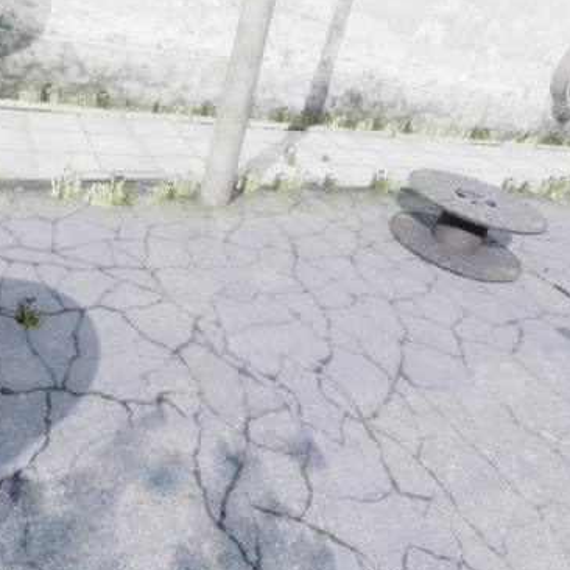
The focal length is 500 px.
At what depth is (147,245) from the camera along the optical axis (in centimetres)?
611

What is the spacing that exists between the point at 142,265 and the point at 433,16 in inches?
445

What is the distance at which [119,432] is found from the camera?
393cm

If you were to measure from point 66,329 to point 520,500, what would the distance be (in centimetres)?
412

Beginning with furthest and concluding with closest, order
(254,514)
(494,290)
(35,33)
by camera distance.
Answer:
(35,33) > (494,290) > (254,514)

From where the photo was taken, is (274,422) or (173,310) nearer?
(274,422)

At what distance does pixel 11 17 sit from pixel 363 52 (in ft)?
27.5

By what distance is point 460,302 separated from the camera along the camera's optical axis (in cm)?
714

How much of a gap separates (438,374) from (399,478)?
1.57 metres

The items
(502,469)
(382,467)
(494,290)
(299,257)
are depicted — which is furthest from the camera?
(494,290)

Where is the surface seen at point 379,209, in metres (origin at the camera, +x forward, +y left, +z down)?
(9.16, -1.64, -1.41)

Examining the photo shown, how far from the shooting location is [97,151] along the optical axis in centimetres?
799

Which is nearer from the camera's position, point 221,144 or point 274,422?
point 274,422

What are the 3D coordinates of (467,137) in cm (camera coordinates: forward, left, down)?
(1545, -544, -454)

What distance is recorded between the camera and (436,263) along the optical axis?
7835 mm

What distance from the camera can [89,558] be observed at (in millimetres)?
3199

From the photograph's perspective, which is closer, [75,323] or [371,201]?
[75,323]

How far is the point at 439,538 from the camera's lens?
4.15 metres

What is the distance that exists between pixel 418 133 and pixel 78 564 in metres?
13.8

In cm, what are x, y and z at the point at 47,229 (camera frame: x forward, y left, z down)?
(576, 292, -68)

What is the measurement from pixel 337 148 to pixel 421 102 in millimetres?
4365

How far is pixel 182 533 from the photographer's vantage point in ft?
11.5

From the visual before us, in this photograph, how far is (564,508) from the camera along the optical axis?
4771mm
